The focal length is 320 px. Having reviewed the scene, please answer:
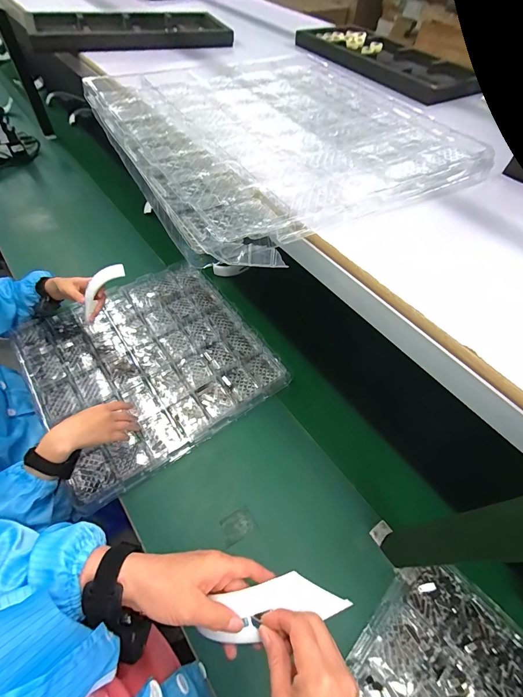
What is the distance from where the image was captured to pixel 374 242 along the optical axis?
44.3 centimetres

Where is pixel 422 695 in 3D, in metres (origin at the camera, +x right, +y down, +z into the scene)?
(0.242, 0.522, 0.486)

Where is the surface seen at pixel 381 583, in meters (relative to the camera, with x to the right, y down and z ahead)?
(0.211, 0.413, 0.569)

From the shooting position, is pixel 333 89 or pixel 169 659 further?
pixel 333 89

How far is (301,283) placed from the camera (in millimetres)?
1085

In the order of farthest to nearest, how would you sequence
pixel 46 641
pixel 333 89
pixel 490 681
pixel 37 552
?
pixel 333 89 → pixel 490 681 → pixel 37 552 → pixel 46 641

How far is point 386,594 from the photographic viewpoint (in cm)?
55.5

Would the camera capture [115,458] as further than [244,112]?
Yes

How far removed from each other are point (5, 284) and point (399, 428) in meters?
1.089

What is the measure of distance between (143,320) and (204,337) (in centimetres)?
17.8

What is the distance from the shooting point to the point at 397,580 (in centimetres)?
56.8

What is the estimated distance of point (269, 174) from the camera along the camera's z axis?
0.457 metres

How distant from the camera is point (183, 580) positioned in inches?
11.84

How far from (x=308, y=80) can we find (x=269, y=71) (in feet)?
0.282

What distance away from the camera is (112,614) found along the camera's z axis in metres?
0.289

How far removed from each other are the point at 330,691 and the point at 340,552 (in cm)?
39.4

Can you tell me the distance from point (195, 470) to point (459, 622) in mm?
525

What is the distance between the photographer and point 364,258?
437 millimetres

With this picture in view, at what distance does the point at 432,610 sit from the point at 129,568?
1.738ft

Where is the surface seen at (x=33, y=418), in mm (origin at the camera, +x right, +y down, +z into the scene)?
(-513, 158, 726)

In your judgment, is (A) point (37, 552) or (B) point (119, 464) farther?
(B) point (119, 464)

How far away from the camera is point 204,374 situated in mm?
781

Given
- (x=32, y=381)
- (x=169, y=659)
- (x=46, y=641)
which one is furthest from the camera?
(x=32, y=381)
